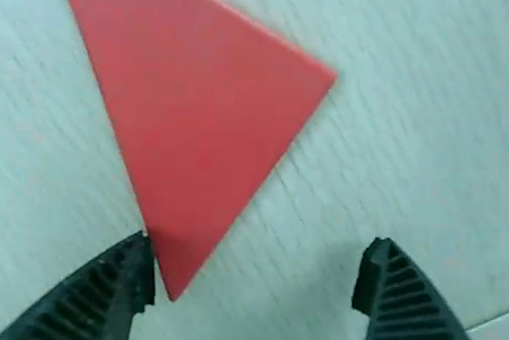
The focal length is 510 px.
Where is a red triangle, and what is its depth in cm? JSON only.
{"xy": [184, 132], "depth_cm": 11.7}
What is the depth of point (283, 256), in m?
0.14
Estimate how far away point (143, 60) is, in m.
0.11
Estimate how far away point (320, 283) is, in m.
0.14
